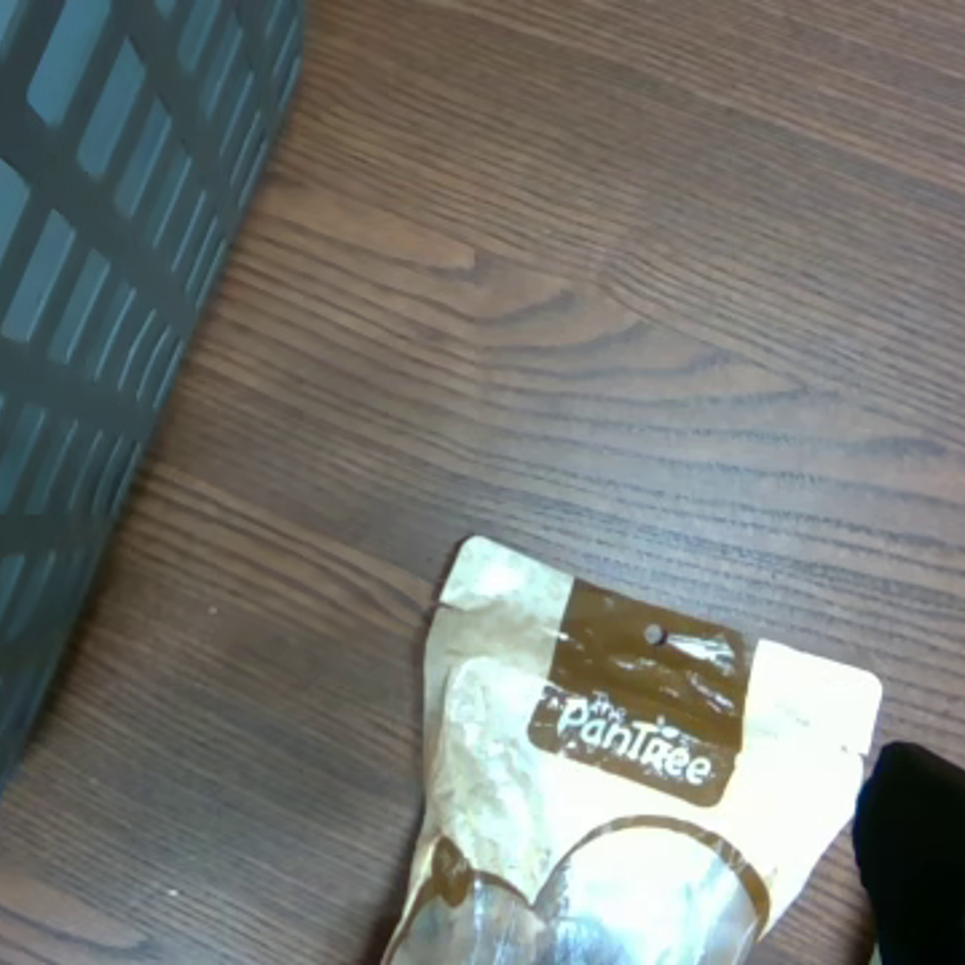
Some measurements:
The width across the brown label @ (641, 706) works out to 6.9 centimeters.
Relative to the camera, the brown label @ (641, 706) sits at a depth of 30.2 centimeters.
